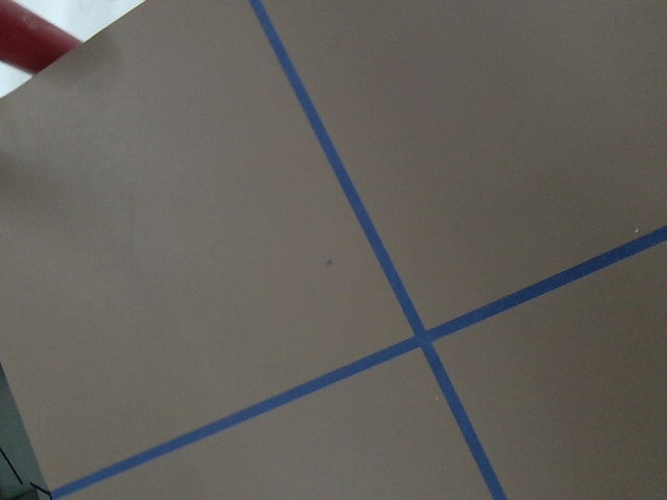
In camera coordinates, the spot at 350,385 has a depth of 413 mm.
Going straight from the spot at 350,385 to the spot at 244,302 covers 119 mm.
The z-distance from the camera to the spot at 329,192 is 419 mm.
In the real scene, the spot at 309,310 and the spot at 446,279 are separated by 120 mm, point to point.
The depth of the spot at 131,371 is 460 mm.
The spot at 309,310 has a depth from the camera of 422 mm.
